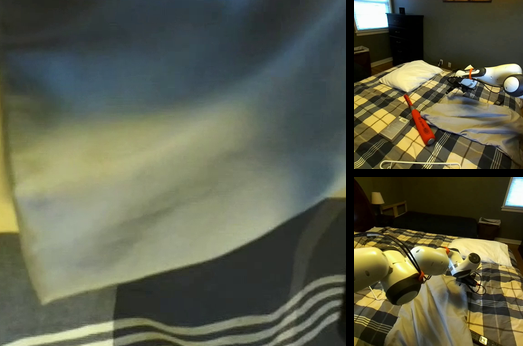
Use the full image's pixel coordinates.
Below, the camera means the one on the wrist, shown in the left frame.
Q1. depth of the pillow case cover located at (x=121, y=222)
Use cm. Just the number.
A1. 18.0

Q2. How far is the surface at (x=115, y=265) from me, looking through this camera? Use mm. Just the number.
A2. 189

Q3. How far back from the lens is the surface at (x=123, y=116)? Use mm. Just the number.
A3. 157

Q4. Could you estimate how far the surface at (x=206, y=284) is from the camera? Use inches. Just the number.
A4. 9.8

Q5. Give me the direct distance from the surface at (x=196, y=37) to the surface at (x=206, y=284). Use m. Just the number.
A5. 0.127

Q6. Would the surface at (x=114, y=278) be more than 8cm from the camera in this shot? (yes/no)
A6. Yes

